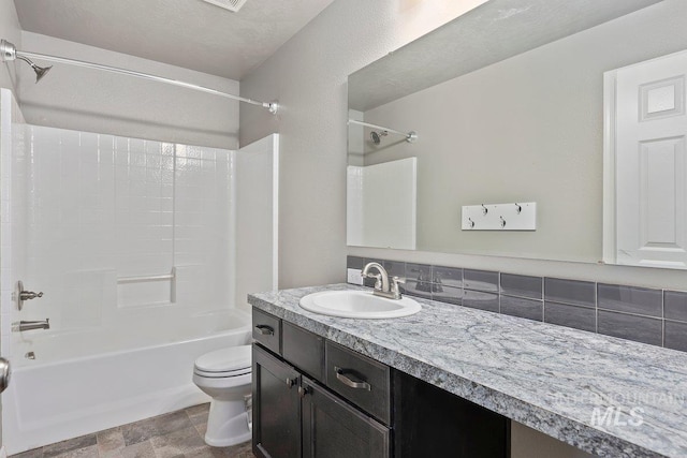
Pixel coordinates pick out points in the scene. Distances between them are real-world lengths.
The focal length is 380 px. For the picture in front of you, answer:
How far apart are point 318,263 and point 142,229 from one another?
157 cm

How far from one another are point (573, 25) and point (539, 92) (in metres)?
0.21

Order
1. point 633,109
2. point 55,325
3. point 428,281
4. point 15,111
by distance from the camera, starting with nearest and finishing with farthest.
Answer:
point 633,109 < point 428,281 < point 15,111 < point 55,325

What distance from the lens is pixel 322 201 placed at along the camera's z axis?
2295 mm

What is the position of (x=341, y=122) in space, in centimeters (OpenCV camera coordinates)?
(-1, -60, 213)

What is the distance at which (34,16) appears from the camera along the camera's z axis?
7.75ft

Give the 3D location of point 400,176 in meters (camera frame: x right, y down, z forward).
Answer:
(0.27, -0.25, 1.79)

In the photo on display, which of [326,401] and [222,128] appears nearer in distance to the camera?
[326,401]

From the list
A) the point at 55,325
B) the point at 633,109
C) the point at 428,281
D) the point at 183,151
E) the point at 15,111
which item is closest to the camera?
the point at 633,109

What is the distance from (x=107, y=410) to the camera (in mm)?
2223

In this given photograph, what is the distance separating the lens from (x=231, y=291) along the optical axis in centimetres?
337

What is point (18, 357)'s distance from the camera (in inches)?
84.6

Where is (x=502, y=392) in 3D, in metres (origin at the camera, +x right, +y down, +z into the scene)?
(0.31, 0.32, 0.73)

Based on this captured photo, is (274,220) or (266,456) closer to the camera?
(266,456)

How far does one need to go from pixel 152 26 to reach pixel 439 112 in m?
2.03

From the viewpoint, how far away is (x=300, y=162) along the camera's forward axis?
249 cm

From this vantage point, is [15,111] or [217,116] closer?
[15,111]

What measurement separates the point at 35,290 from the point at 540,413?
120 inches

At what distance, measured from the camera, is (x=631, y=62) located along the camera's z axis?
1058 millimetres

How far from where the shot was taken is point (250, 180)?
3.11m

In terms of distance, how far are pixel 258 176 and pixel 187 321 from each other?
4.38 ft

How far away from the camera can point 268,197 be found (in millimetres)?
2791

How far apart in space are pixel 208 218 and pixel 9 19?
173 cm
